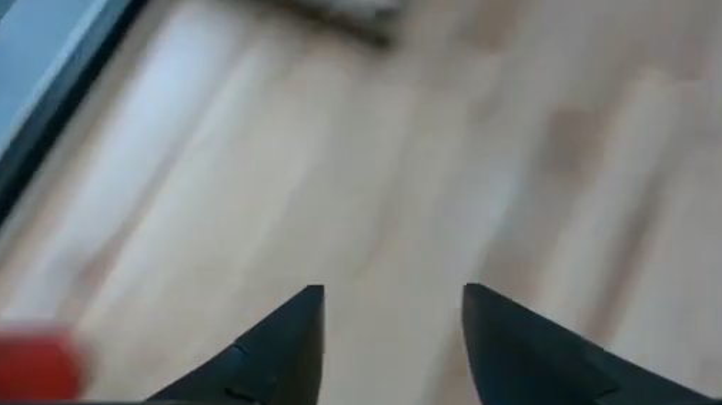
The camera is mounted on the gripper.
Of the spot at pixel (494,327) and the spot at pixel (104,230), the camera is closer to the spot at pixel (494,327).
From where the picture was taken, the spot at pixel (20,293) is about thirty-two centimetres away.
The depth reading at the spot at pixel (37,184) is thirty-five centimetres.
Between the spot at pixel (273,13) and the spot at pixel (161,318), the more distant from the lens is the spot at pixel (273,13).
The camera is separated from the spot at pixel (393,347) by twenty-eight centimetres.
